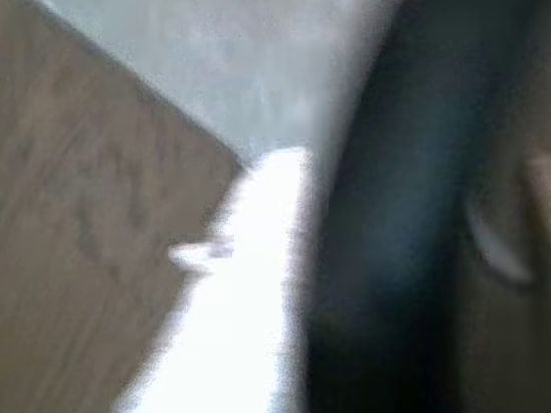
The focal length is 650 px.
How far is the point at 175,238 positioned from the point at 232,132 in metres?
0.09

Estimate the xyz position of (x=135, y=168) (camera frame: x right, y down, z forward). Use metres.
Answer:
(-0.101, -0.028, 0.499)

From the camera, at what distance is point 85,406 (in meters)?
0.53

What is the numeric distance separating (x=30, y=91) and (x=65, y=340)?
19.4cm

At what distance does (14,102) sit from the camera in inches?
20.92

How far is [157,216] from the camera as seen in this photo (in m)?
0.49

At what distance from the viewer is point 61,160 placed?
520 millimetres

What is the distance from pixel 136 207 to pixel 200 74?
4.32 inches

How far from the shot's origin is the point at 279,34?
1.491 feet

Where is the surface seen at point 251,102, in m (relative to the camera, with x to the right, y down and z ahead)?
(-0.015, -0.073, 0.464)

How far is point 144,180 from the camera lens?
49.7cm

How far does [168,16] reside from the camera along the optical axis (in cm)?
48.2

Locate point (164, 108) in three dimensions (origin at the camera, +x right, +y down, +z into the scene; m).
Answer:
(-0.079, -0.072, 0.487)

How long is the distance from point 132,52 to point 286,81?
0.12 meters

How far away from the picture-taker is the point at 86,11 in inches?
19.85

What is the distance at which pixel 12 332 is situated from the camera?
1.795 feet

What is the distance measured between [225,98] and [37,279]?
21.1 cm

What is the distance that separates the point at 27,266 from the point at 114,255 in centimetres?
7.8
